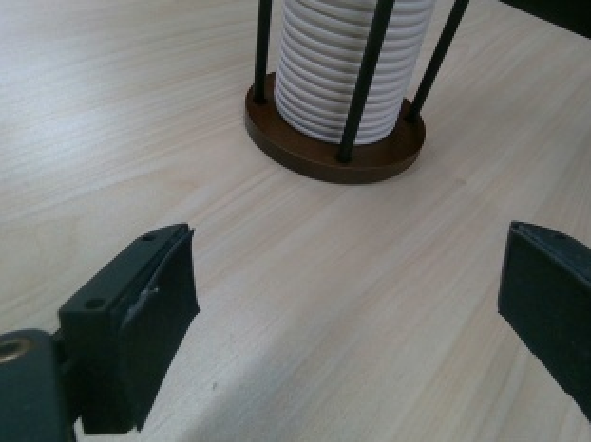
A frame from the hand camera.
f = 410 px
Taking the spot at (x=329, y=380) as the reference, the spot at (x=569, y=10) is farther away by 35 cm.
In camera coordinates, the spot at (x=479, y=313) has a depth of 17 cm.
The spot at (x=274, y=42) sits 32 cm from the camera.
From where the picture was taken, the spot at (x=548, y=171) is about 26 cm away.
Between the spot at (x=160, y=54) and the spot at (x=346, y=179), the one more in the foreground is the spot at (x=346, y=179).
